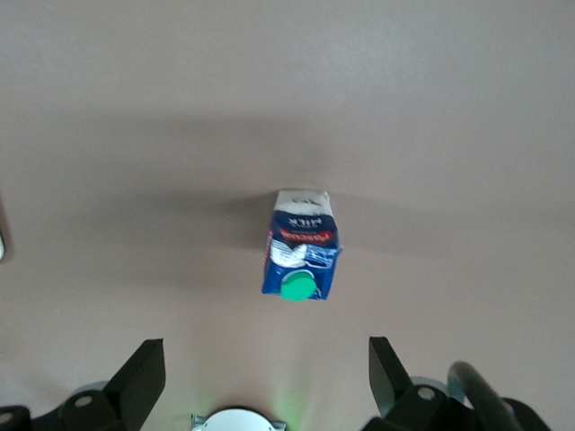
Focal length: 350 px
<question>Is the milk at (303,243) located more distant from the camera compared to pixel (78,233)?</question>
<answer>no</answer>
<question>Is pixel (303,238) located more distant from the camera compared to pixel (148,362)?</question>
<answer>yes</answer>
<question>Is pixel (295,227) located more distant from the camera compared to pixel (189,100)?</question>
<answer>no</answer>
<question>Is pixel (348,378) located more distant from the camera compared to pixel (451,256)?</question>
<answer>yes</answer>
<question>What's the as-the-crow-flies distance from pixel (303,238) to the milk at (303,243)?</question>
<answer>1.4 cm</answer>
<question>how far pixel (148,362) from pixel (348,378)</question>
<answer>58.2 cm</answer>
